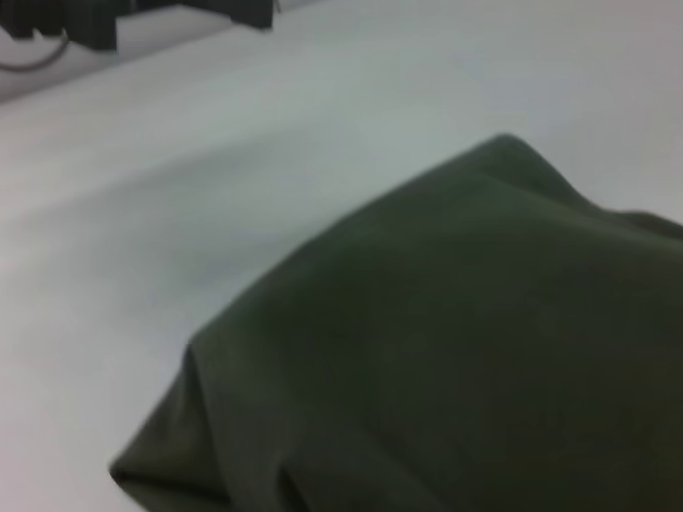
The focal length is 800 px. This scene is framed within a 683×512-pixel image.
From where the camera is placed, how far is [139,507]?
27.9 centimetres

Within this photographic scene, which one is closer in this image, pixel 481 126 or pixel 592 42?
pixel 481 126

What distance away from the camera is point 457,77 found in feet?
1.86

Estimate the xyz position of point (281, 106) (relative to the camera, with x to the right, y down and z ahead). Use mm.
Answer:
(-45, -112, 594)

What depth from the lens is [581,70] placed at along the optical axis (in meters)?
0.53

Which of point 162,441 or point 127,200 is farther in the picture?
point 127,200

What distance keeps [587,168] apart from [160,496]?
26.0 centimetres

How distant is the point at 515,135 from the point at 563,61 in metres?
0.12

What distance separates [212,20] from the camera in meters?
0.86

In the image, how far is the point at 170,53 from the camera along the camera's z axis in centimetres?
79.0

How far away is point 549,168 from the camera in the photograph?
0.41m

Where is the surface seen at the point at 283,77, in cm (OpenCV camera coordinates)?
(-4.7, -14.6, 65.3)

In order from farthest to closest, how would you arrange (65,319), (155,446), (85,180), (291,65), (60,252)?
(291,65) → (85,180) → (60,252) → (65,319) → (155,446)

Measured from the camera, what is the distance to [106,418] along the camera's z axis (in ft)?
1.05

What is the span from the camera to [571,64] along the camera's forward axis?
0.54m

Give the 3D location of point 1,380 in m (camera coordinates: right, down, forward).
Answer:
(-0.152, 0.056, 0.359)

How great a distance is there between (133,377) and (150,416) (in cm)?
3.0

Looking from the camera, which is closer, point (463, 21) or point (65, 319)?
point (65, 319)

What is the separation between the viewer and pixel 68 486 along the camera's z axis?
0.956ft

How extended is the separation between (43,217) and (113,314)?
0.508 ft

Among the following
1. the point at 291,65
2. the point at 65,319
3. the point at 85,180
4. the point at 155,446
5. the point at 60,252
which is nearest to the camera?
the point at 155,446

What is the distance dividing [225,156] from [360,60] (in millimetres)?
178

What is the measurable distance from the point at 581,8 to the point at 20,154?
17.94 inches
